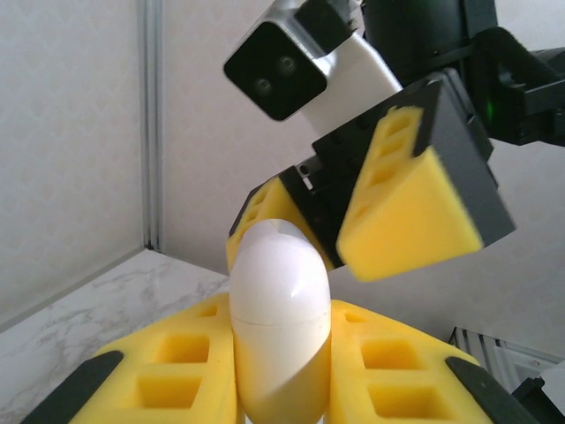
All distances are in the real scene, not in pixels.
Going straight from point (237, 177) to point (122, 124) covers 0.26 m.
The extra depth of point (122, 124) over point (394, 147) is 0.60 m.
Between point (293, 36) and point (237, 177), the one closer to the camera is point (293, 36).
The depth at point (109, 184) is 0.72 m.
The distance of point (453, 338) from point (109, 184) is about 0.77 m.
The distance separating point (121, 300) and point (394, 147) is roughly 0.65 m.
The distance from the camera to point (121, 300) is 0.64 m.
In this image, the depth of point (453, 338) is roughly 0.68 m.
